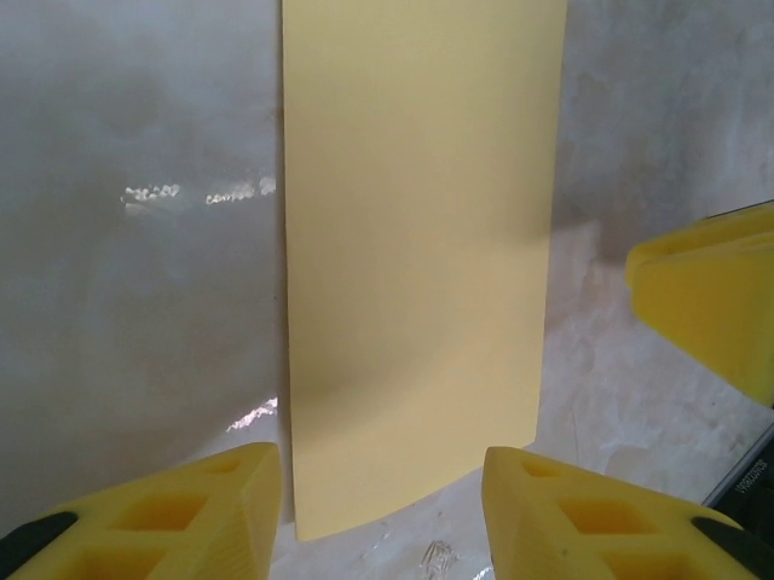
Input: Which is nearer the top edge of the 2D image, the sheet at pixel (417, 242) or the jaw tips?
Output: The sheet at pixel (417, 242).
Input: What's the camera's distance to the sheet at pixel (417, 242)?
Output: 0.13 m.
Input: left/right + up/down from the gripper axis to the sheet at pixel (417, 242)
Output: Right: 0.01 m, up: 0.03 m.
